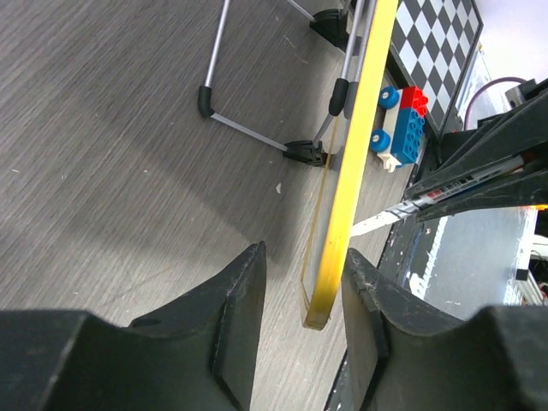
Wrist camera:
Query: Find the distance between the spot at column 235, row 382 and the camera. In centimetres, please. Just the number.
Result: 8.9
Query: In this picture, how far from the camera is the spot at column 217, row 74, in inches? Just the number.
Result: 12.9
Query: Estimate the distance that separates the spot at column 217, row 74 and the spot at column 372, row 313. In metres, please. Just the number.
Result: 0.293
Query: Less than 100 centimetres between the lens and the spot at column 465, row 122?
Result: yes
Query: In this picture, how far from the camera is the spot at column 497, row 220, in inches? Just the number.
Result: 29.9
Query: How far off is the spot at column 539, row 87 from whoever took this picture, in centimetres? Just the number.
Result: 20.2
